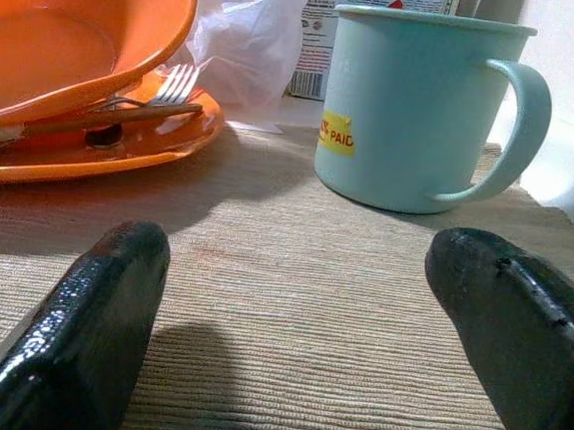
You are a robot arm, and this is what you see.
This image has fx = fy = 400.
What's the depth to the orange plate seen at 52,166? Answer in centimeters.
13 centimeters
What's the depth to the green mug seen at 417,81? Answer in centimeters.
16 centimeters
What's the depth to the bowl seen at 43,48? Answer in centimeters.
24 centimeters
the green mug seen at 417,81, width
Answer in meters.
0.09 meters
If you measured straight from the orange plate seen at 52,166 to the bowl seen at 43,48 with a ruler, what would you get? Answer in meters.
0.15 meters
